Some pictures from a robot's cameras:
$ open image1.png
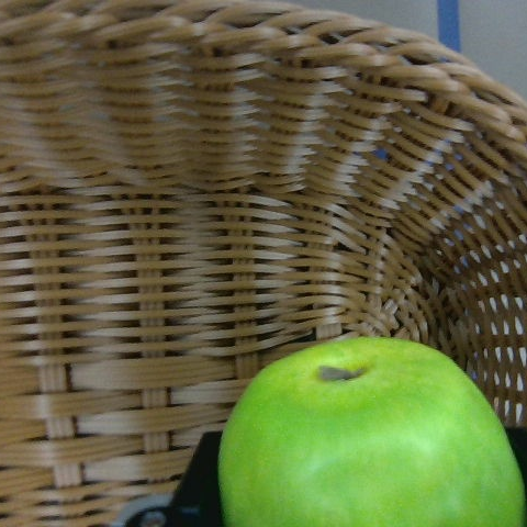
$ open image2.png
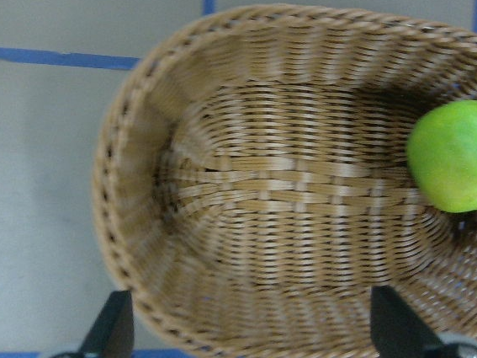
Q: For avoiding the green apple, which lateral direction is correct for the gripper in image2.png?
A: left
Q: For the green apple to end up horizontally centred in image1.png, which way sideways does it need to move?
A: left
